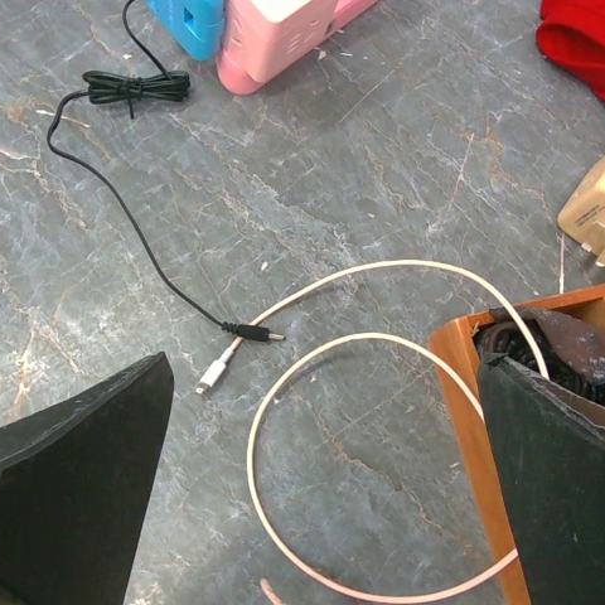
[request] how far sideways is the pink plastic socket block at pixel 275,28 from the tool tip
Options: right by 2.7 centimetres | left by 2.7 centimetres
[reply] left by 2.7 centimetres
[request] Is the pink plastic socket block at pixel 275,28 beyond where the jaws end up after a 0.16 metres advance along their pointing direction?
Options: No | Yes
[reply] Yes
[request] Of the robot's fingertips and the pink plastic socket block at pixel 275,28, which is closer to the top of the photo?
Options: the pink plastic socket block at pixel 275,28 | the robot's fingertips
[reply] the pink plastic socket block at pixel 275,28
